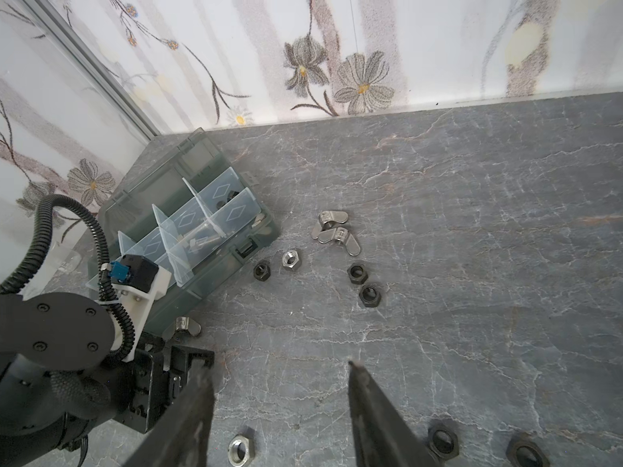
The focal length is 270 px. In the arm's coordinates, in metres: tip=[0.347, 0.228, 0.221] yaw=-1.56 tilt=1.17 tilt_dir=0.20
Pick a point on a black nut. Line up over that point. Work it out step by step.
Black nut: at (358, 274)
Going straight down, the gripper lands at: (369, 425)
Error right in the picture ≈ 0.016 m (measured parallel to the ground, though from here the point appears left of the landing spot)
Error up in the picture ≈ 0.138 m
Picture right, in the arm's axes = (cos(yaw), sin(yaw)) = (cos(-1.56), sin(-1.56)) = (0.011, -1.000)
Picture up, in the arm's axes = (-sin(yaw), cos(yaw)) = (1.000, 0.011)
Move = error right · picture right + error up · picture up = 0.016 · (0.011, -1.000) + 0.138 · (1.000, 0.011) = (0.138, -0.014) m
New position = tip + move = (0.347, 0.228) + (0.138, -0.014) = (0.485, 0.214) m
Distance to move = √(0.138² + (-0.014)²) = 0.139 m
Lined up before moving (within 0.02 m)? 0.139 ≥ 0.02, so no
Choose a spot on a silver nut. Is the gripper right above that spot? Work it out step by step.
Silver nut: at (241, 452)
Going straight down, the gripper lands at: (369, 425)
Error right in the picture ≈ -0.131 m
Error up in the picture ≈ -0.018 m
Picture right, in the arm's axes = (cos(yaw), sin(yaw)) = (cos(-1.56), sin(-1.56)) = (0.011, -1.000)
Picture up, in the arm's axes = (-sin(yaw), cos(yaw)) = (1.000, 0.011)
Move = error right · picture right + error up · picture up = -0.131 · (0.011, -1.000) + (-0.018) · (1.000, 0.011) = (-0.019, 0.131) m
New position = tip + move = (0.347, 0.228) + (-0.019, 0.131) = (0.328, 0.359) m
Distance to move = √((-0.019)² + 0.131²) = 0.132 m
Lined up (within 0.02 m)? 0.132 ≥ 0.02, so no
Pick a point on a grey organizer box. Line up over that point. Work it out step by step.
Grey organizer box: at (171, 220)
Going straight down, the gripper lands at: (369, 425)
Error right in the picture ≈ -0.246 m
Error up in the picture ≈ 0.260 m
Picture right, in the arm's axes = (cos(yaw), sin(yaw)) = (cos(-1.56), sin(-1.56)) = (0.011, -1.000)
Picture up, in the arm's axes = (-sin(yaw), cos(yaw)) = (1.000, 0.011)
Move = error right · picture right + error up · picture up = -0.246 · (0.011, -1.000) + 0.260 · (1.000, 0.011) = (0.257, 0.249) m
New position = tip + move = (0.347, 0.228) + (0.257, 0.249) = (0.604, 0.477) m
Distance to move = √(0.257² + 0.249²) = 0.358 m
Lined up before moving (within 0.02 m)? 0.358 ≥ 0.02, so no
